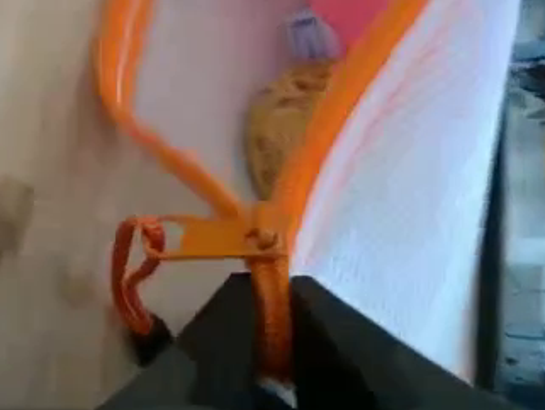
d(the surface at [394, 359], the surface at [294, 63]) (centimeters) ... 18
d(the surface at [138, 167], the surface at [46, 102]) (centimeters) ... 3
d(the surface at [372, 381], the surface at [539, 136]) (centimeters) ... 450
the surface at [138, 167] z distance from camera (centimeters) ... 16
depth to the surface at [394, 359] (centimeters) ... 7
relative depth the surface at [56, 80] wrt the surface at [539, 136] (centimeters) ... -399
